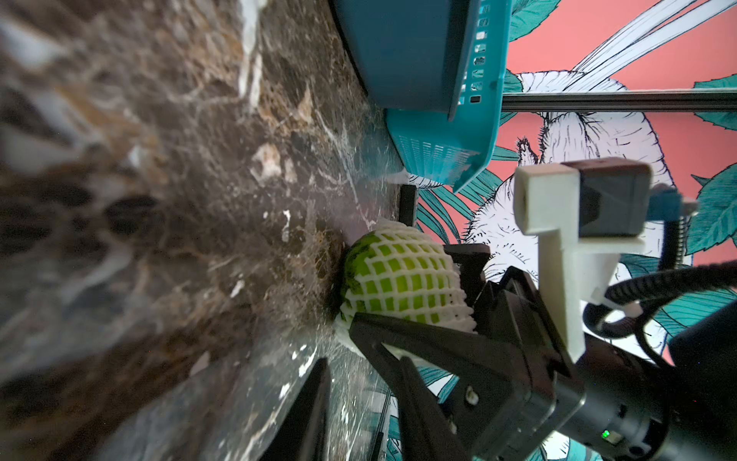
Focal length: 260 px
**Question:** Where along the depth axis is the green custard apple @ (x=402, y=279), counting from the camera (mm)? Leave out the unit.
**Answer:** 147

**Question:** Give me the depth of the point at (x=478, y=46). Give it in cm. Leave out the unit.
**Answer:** 22.7

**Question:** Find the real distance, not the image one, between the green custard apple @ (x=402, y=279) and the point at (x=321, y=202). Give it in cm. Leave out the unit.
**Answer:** 6.1

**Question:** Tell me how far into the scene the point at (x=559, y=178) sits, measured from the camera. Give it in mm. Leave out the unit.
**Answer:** 115

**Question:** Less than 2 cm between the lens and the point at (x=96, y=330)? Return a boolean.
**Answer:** false

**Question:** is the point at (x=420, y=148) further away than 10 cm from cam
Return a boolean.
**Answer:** true

